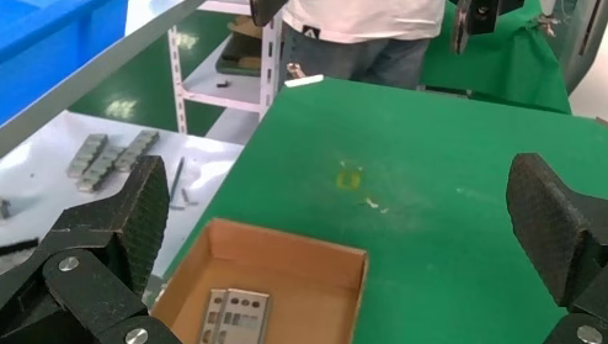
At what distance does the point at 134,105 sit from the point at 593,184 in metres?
1.789

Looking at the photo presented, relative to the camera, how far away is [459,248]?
2.145ft

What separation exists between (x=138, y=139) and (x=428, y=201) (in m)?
0.546

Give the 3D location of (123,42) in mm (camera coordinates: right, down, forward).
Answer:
(-148, -106, 431)

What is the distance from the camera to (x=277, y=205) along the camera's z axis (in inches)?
27.55

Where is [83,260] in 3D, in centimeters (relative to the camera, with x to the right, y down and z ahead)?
(-4.4, 1.8, 10.8)

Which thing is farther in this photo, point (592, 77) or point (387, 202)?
point (592, 77)

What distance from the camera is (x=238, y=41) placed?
2.037m

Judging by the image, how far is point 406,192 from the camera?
2.395 feet

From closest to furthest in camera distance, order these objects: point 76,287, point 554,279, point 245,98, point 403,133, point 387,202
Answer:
point 76,287, point 554,279, point 387,202, point 403,133, point 245,98

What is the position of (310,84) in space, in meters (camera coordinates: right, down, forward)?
(0.012, -0.158, 0.957)

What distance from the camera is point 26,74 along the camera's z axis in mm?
334

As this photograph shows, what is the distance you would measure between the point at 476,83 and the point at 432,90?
117 millimetres

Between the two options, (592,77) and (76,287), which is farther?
(592,77)

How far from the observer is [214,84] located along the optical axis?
1812 millimetres

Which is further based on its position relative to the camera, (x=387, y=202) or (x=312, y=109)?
(x=312, y=109)

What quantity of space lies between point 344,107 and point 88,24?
1.863 ft

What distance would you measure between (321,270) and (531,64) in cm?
97.8

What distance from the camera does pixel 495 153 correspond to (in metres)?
0.812

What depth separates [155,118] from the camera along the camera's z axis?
2.086 m

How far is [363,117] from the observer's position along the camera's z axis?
2.876 feet

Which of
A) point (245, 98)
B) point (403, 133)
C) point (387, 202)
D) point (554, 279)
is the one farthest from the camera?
point (245, 98)

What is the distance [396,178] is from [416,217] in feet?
0.266
